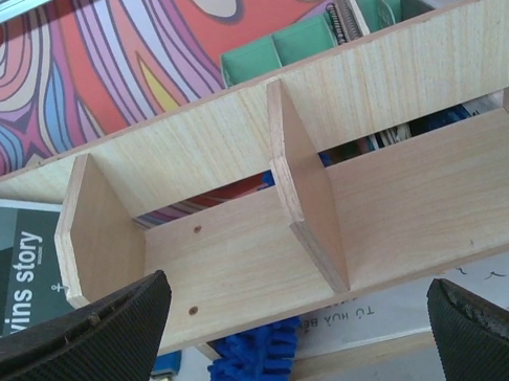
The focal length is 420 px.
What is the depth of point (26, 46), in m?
0.56
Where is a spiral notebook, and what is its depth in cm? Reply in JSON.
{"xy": [505, 278], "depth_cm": 39.2}
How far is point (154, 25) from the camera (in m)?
0.58
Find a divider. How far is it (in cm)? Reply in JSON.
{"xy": [302, 179], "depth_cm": 27.9}
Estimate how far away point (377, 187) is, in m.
0.37
